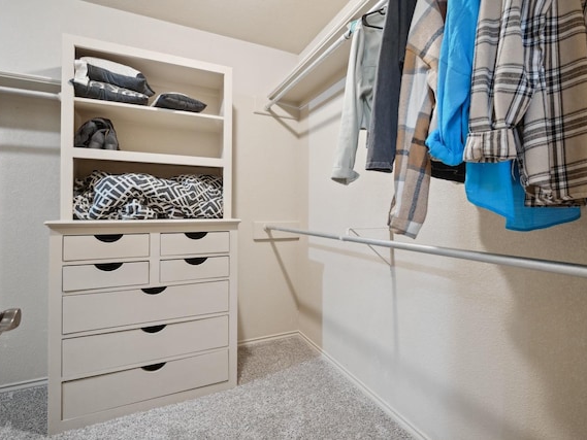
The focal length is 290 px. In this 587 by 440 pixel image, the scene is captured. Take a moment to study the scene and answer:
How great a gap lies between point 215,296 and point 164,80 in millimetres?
1364

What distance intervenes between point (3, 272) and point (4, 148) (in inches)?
26.0

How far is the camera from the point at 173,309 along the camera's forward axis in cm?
149

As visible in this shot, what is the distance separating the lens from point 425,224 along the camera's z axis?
47.0 inches

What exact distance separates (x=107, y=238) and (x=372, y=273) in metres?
1.34

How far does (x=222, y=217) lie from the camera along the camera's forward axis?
167 cm

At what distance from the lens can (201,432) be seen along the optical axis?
1.29m

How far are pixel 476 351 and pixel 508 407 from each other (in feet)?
0.56

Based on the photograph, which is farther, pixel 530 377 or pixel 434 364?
pixel 434 364

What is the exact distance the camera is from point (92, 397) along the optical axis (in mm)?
1351

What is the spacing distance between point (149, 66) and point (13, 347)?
1714 millimetres

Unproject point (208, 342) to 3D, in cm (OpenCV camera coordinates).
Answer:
(-46, 66, 156)

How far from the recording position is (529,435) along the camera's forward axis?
2.81ft

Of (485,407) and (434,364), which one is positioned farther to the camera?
(434,364)

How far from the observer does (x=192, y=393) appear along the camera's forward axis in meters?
1.52

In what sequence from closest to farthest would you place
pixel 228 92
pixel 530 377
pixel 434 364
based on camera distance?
pixel 530 377 < pixel 434 364 < pixel 228 92

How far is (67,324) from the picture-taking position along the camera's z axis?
51.7 inches

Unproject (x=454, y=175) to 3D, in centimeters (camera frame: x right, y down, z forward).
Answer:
(42, -12, 74)

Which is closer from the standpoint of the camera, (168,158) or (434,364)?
(434,364)

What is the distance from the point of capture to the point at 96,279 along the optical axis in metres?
1.35

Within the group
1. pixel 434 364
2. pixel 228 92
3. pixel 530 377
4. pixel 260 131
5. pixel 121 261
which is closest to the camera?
pixel 530 377

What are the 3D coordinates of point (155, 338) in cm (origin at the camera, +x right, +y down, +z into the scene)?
(-69, 60, 146)

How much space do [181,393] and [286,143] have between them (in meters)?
1.74
